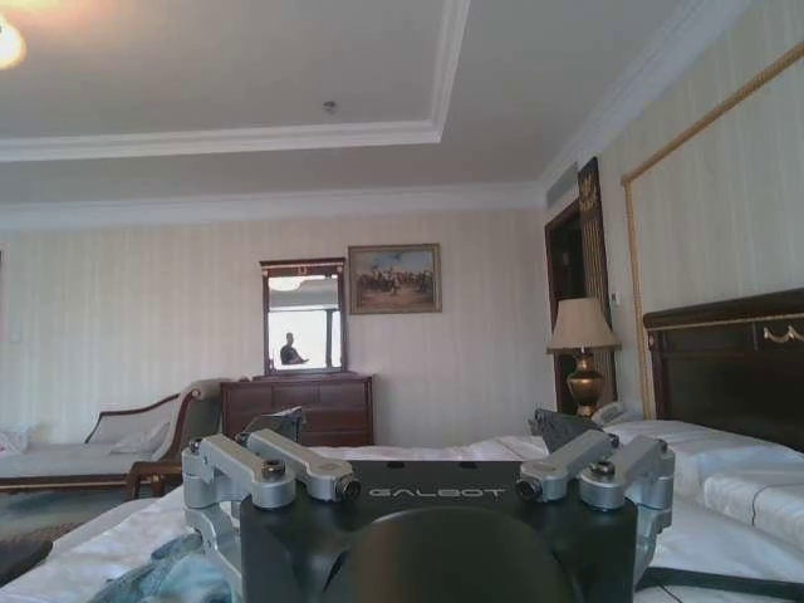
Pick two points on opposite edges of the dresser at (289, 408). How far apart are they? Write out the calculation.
Physical size: about 113.5 cm
Opposite edges: (222, 408), (372, 408)
Apparent size = 372 - 222 = 150 px
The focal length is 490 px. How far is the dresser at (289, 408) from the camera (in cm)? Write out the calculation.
Distance from the camera = focal length * physical size / apparent size = 490 * 113.5 / 150 = 370.8 cm
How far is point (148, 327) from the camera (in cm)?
423.4
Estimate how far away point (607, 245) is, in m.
3.090
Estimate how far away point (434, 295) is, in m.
4.277
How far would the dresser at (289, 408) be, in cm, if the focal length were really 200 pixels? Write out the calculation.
Distance from the camera = focal length * physical size / apparent size = 200 * 113.5 / 150 = 151.3 cm
